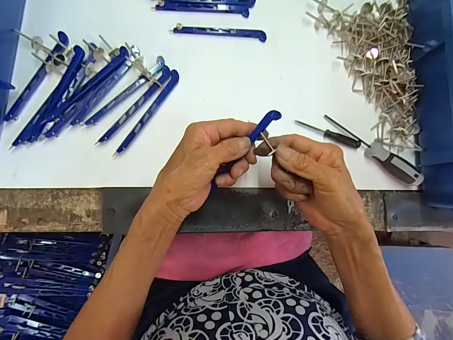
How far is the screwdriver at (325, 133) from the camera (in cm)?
32.8
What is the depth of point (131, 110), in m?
0.291
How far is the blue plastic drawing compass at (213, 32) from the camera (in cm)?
32.5
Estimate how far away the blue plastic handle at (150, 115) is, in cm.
29.6
